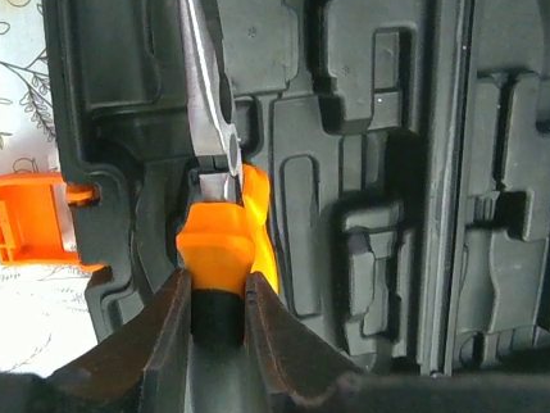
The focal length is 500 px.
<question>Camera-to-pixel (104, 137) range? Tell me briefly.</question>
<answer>Estimated at 18.1 cm.</answer>
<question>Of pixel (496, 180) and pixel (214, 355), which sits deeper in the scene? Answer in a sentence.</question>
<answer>Pixel (496, 180), it's more distant.</answer>
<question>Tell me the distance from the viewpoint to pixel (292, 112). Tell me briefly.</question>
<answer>Looks like 20.6 cm.</answer>
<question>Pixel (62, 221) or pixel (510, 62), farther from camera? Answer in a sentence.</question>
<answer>The farther one is pixel (510, 62).</answer>
